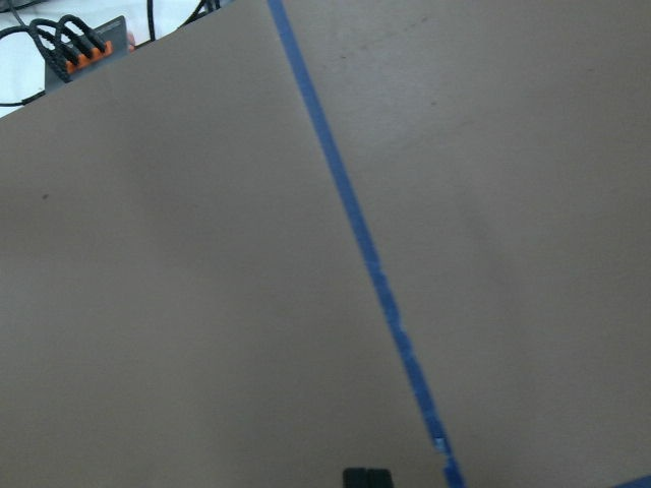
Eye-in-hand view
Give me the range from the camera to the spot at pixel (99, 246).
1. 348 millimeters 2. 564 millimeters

1

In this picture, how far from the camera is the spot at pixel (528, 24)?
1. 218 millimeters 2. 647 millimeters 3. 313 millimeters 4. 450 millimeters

3

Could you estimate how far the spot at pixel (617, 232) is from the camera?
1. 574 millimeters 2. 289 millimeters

2

